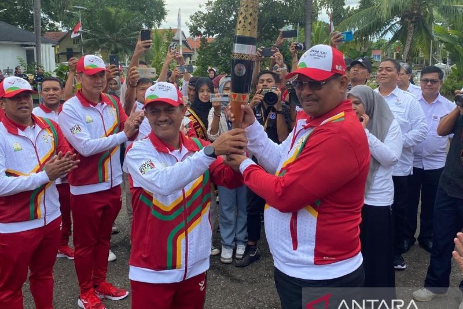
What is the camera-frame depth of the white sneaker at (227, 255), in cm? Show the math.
Opposite edges: (226, 246), (226, 263)
Real size across the view ≈ 21.0 cm
Size in the image = 263 - 246 = 17 px
Focal length ≈ 410 px
Depth = focal length × real size / size in the image = 410 × 21.0 / 17 = 506.5 cm
